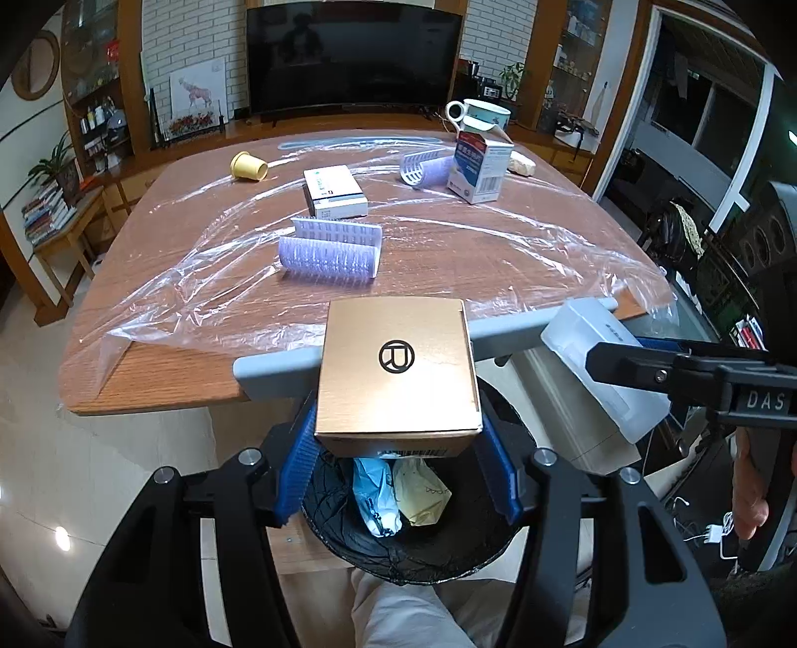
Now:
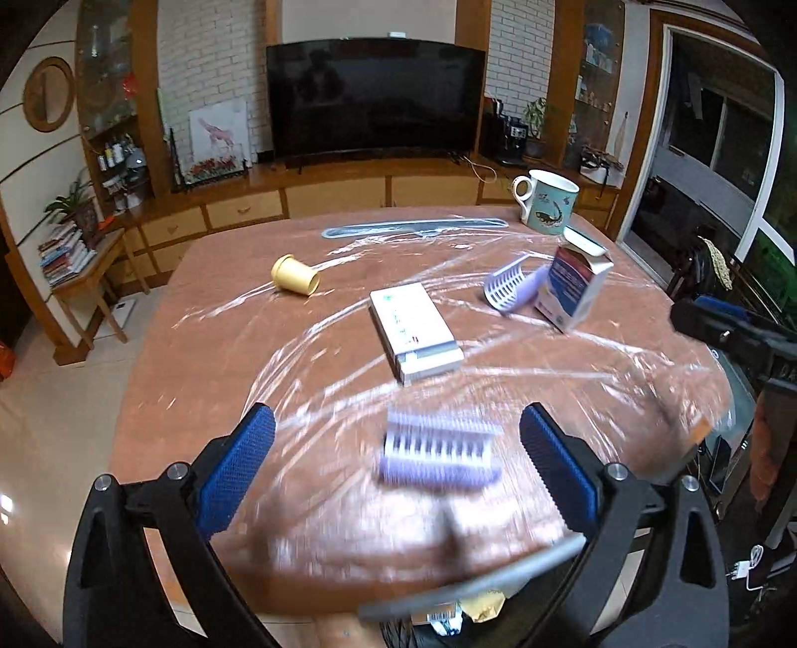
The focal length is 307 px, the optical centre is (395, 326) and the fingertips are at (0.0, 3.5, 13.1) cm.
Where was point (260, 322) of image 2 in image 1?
[216, 199]
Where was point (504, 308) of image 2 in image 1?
[416, 183]
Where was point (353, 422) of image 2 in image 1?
[273, 244]
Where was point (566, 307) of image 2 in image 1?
[470, 180]
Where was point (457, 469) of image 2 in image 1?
[346, 256]
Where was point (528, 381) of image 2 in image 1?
[427, 227]
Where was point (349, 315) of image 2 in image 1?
[287, 189]
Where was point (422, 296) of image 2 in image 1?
[344, 171]
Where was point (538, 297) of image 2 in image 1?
[449, 178]
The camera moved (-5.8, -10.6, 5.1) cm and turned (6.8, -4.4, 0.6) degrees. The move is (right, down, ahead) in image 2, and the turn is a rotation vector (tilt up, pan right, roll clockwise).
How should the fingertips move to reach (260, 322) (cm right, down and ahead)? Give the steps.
Match in image 1: (216, 199)
Lens distortion: too large to triangulate
Estimated depth ≈ 27.0 cm
Right of the camera ≈ -12.7 cm
Down from the camera ≈ -0.4 cm
From the fingertips = (right, down, depth) − fingertips = (-12.7, -0.4, 27.0) − (0.0, 3.5, 13.1) = (-12.7, -3.9, 13.9) cm
Between the fingers? no
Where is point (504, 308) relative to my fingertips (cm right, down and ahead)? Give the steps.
Match in image 1: (416, 183)
Lens distortion: too large to triangulate
Estimated depth ≈ 28.2 cm
Right of the camera ≈ 10.6 cm
Down from the camera ≈ -1.7 cm
From the fingertips = (right, down, depth) − fingertips = (10.6, -1.7, 28.2) − (0.0, 3.5, 13.1) = (10.6, -5.2, 15.1) cm
Between the fingers? no
